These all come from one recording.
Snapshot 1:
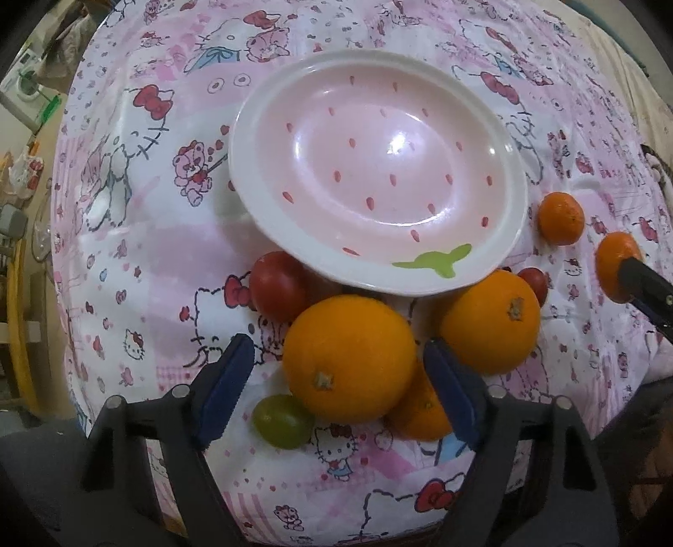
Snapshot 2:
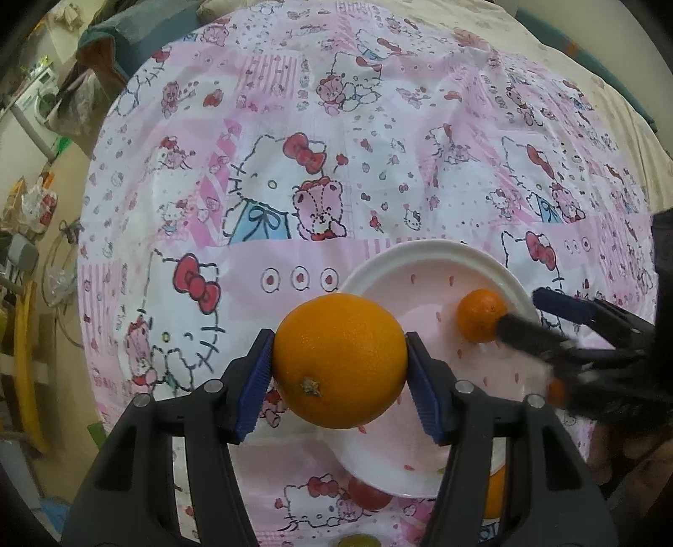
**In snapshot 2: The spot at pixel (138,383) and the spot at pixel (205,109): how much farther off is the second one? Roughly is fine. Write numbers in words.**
Ninety-six millimetres.

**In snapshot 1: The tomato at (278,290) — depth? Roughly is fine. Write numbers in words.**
One hundred twenty-three millimetres.

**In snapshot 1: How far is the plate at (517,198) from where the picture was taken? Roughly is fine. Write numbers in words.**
One hundred thirty-nine millimetres.

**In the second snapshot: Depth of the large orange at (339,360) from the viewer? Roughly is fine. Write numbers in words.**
Ninety-four millimetres.

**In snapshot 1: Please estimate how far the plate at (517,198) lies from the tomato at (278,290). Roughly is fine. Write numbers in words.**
One hundred sixty-two millimetres.

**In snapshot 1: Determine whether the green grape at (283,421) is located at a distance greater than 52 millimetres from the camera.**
Yep.

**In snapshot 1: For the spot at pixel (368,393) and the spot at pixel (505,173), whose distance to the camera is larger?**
The spot at pixel (505,173).

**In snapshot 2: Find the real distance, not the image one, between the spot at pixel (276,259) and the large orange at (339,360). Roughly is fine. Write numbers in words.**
One hundred seventeen millimetres.

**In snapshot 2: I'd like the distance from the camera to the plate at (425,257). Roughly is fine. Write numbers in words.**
One hundred ninety-seven millimetres.

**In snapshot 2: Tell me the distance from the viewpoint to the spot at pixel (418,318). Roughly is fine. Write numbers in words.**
One hundred ninety-seven millimetres.

